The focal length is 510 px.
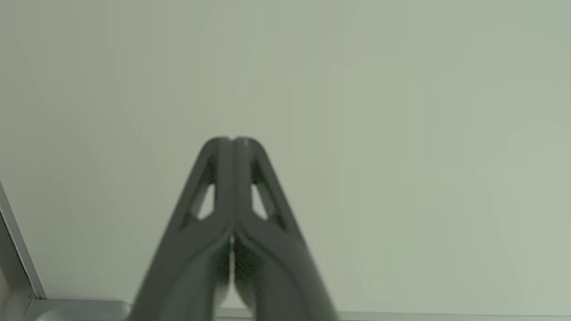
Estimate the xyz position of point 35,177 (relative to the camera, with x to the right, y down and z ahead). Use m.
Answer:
(-0.373, 0.026, 0.723)

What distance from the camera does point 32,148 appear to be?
2.274 ft

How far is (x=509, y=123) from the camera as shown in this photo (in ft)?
2.183

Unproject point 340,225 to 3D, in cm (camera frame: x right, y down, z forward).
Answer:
(8.1, 9.4, 78.0)

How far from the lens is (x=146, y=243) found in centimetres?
80.0

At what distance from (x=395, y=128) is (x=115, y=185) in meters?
0.404

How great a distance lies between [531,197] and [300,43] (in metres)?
0.385

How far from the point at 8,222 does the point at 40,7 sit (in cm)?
37.8

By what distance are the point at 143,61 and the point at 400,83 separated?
0.318 metres

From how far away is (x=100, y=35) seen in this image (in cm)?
59.5

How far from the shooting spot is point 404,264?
2.709ft

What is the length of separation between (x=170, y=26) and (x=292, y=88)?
0.169m

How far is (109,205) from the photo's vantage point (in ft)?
2.479

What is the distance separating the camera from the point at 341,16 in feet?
1.925

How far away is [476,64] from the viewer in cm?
61.9

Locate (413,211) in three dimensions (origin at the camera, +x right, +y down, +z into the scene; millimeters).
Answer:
(181, 71, 759)

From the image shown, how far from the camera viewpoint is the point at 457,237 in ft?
2.586

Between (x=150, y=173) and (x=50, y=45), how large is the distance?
0.226m
